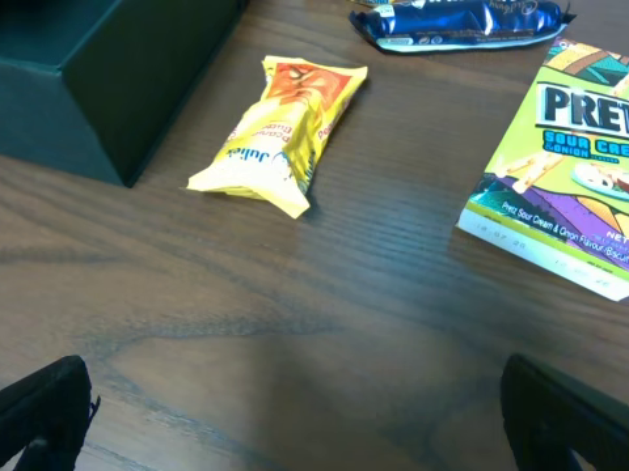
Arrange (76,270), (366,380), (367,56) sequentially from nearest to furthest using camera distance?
(366,380) < (76,270) < (367,56)

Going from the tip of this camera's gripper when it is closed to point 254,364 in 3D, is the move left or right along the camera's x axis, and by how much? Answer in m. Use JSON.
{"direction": "left", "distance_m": 0.020}

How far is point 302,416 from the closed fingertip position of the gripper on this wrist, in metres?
0.089

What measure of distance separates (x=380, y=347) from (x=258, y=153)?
4.20 inches

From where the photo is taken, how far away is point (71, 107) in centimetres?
17.8

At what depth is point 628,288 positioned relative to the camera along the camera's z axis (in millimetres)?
190

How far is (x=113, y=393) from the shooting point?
175 mm

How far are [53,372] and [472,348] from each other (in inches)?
6.47

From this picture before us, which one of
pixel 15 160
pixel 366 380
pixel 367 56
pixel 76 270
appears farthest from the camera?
pixel 367 56

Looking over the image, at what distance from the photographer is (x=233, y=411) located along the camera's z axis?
0.570ft

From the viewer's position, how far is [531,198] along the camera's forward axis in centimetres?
19.9

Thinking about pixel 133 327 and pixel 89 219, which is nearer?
pixel 133 327

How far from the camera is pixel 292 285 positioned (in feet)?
0.666

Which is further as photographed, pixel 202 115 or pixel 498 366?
pixel 202 115

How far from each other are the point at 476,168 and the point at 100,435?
22.7cm

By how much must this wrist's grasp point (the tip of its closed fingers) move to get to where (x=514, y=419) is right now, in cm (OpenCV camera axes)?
(4.8, 0.4, -0.4)

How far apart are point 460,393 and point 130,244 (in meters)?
0.169

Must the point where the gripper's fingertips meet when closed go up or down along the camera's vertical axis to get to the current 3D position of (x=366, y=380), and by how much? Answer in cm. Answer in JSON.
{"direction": "down", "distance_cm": 2.7}

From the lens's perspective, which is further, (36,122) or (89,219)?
(89,219)

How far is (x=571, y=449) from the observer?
0.241 ft

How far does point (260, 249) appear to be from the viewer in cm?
21.2

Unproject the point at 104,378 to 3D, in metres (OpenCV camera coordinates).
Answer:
(-0.091, 0.062, 0.178)

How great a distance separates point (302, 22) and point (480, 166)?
0.168 meters

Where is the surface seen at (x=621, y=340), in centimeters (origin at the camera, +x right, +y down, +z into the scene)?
(13.5, 4.6, 19.4)

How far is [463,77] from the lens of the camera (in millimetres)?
281

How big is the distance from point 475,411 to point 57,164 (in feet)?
0.792

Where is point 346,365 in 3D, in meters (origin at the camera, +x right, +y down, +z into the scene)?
(0.014, 0.056, 0.185)
